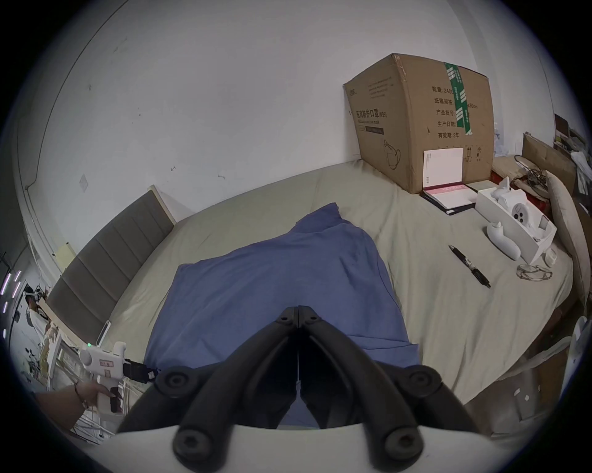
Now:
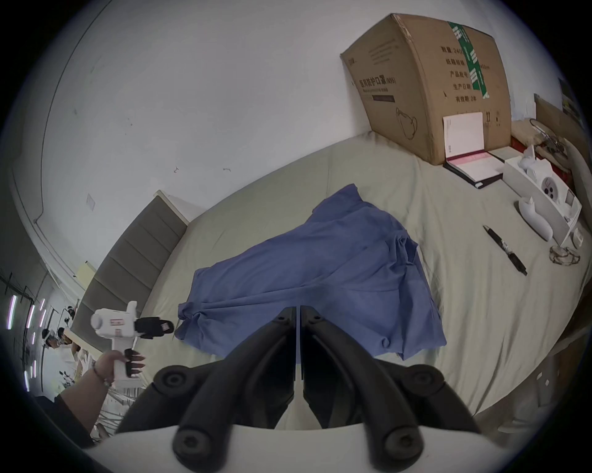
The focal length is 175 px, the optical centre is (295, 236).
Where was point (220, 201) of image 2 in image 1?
[210, 206]
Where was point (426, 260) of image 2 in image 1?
[393, 272]
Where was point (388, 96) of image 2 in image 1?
[378, 129]
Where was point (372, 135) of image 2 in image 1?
[360, 162]
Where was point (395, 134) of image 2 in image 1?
[381, 163]
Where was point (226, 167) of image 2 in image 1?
[220, 174]
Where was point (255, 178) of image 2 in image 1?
[246, 189]
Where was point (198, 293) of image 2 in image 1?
[179, 286]
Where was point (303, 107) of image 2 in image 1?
[301, 129]
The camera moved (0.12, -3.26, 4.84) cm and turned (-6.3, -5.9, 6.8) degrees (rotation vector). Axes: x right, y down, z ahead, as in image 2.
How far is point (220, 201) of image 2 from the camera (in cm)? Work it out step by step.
In image 1: (210, 206)
Lens distortion: too large to triangulate
Estimated depth ~ 116.5 cm
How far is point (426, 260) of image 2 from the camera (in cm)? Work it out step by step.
In image 1: (393, 272)
Lens distortion: too large to triangulate
Estimated depth ~ 26.3 cm
